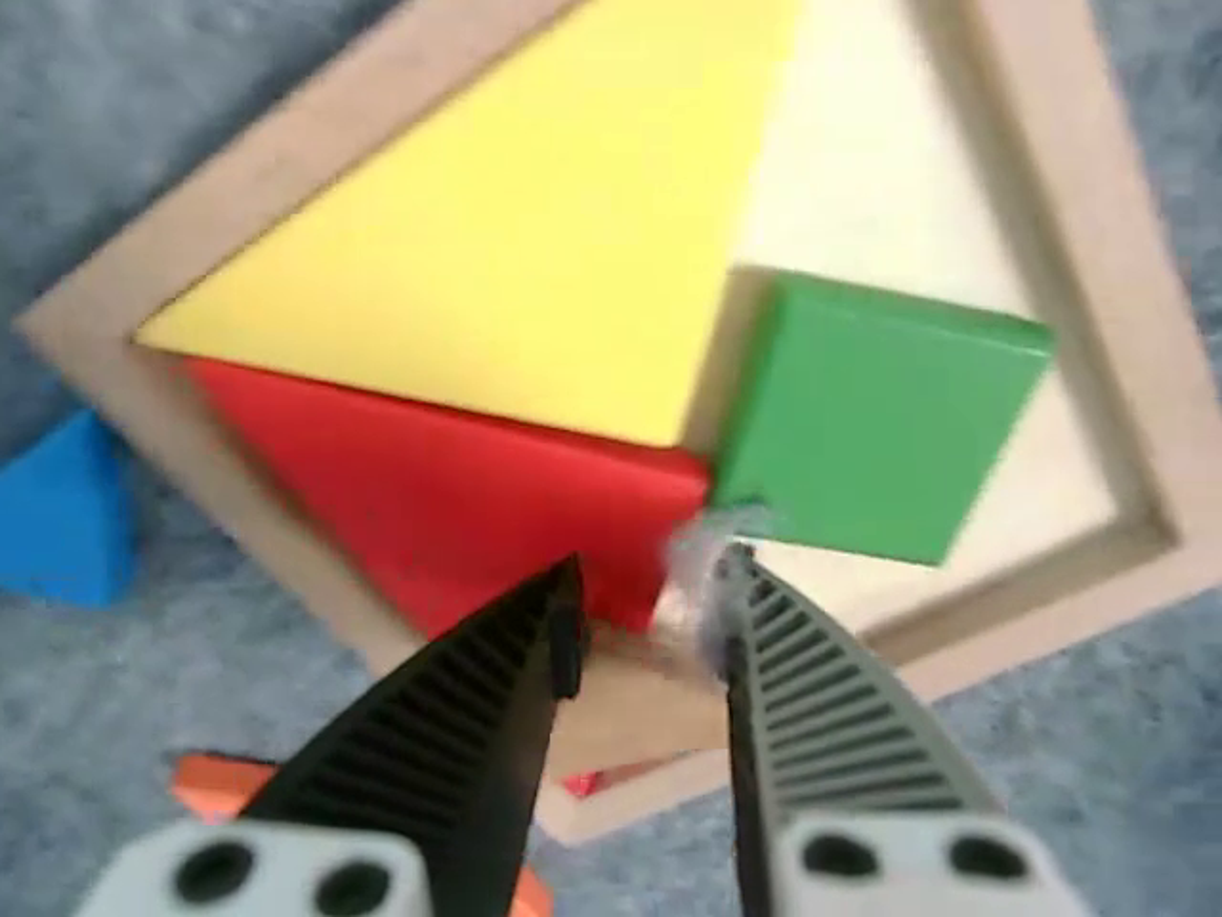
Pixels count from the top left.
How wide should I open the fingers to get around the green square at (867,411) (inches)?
Looks like 1.4 inches.
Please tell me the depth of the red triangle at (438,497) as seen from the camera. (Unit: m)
Approximately 0.119 metres.
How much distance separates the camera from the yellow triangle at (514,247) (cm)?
10.1 centimetres, roughly.
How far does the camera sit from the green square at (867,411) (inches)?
4.3 inches or so.
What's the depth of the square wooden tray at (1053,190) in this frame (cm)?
The square wooden tray at (1053,190) sits about 9.8 centimetres away.
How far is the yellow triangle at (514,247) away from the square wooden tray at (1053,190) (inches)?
About 2.4 inches, straight-line.
